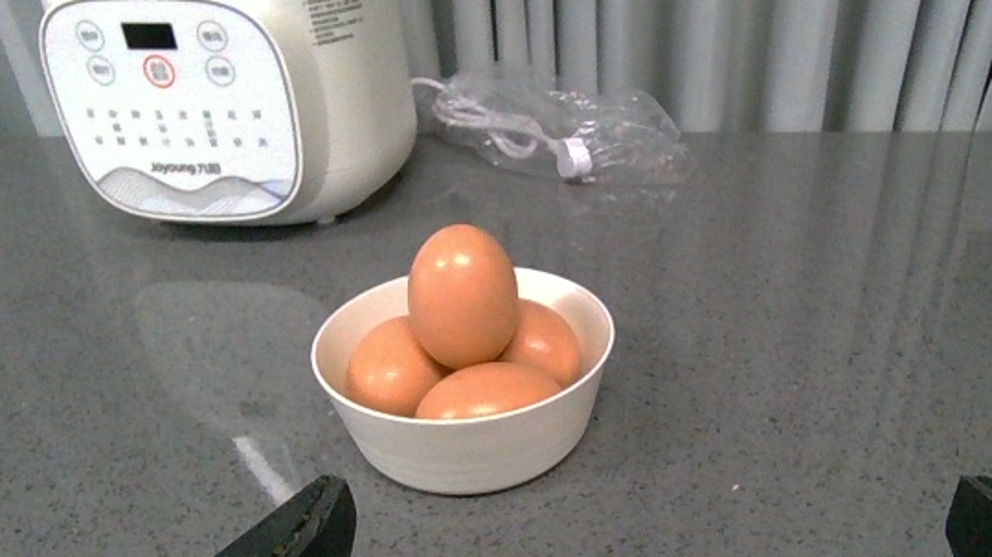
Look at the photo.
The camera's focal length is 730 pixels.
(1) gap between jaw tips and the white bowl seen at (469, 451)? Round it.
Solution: About 16 centimetres.
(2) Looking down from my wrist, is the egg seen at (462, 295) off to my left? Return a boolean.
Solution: True
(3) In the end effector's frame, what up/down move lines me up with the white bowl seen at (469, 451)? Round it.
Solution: 9 centimetres down.
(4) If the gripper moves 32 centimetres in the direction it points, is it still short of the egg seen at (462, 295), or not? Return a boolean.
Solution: False
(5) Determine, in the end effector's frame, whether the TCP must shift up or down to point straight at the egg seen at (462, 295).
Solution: Down.
